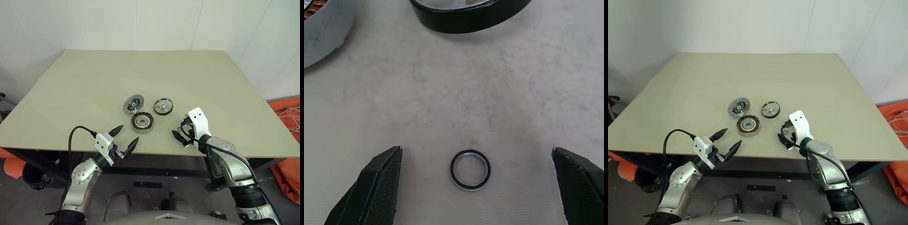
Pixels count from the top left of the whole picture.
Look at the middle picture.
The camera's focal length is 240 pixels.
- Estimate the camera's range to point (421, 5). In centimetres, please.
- About 13.8 centimetres from the camera.
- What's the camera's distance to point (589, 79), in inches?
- The depth is 5.5 inches.
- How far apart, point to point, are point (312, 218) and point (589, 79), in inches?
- About 6.3 inches, straight-line.
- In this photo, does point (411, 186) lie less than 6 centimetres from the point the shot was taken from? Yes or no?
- No.
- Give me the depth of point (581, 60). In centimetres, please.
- I'd estimate 14.7 centimetres.
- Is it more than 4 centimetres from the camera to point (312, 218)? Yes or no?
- Yes.
